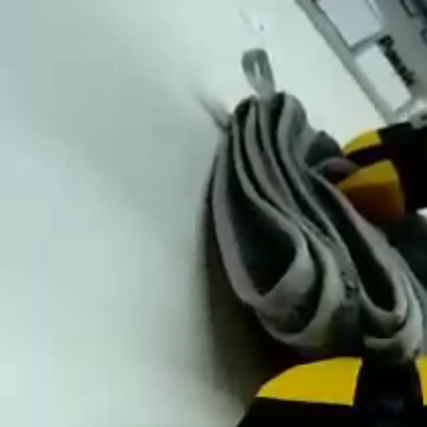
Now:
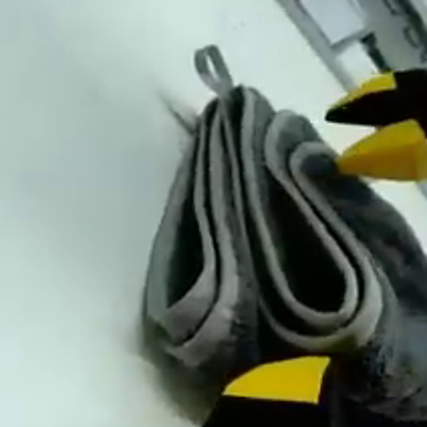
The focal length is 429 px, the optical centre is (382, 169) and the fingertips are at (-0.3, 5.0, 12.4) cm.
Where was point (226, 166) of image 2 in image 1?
[267, 165]
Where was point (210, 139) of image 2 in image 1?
[245, 139]
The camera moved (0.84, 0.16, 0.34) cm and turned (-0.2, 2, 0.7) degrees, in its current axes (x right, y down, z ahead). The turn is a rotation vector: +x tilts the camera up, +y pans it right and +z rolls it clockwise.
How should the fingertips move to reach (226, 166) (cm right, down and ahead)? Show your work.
In image 1: (267, 165)
Lens distortion: too large to triangulate
Depth by eye: about 20.5 cm
Right of the camera: about -7.8 cm
Down from the camera: about -0.2 cm
Offset = (right, down, depth) - fingertips = (-7.8, -0.2, 20.5) - (-0.3, 5.0, 12.4) = (-7.5, -5.2, 8.1) cm
Would the fingertips close on that exact spot? no
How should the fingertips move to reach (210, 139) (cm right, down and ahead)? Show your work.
In image 1: (245, 139)
Lens distortion: too large to triangulate
Depth by eye: about 22.2 cm
Right of the camera: about -9.5 cm
Down from the camera: about -1.6 cm
Offset = (right, down, depth) - fingertips = (-9.5, -1.6, 22.2) - (-0.3, 5.0, 12.4) = (-9.2, -6.6, 9.8) cm
Would the fingertips close on that exact spot? no
